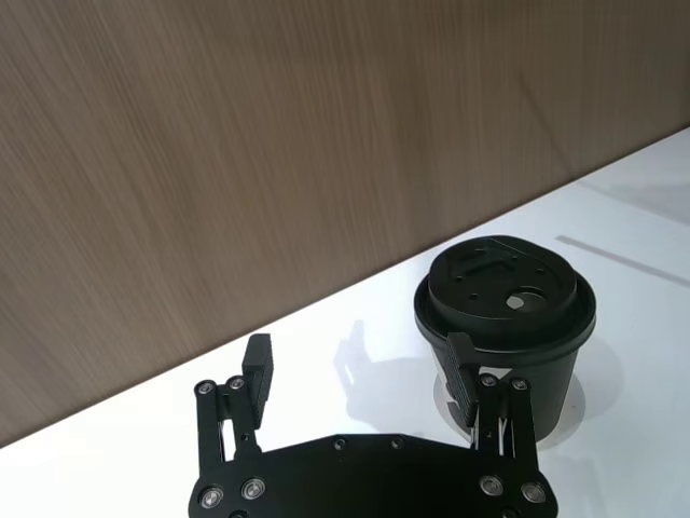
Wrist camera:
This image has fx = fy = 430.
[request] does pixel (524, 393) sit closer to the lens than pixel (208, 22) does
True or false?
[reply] true
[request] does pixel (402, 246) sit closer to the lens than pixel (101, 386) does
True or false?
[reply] false
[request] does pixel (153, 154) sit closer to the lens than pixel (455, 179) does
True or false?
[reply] true
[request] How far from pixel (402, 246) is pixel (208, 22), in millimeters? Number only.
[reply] 266
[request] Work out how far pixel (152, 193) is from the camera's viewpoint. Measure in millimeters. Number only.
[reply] 318
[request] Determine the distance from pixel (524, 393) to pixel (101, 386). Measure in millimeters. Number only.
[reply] 349
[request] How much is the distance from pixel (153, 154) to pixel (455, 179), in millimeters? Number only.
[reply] 290
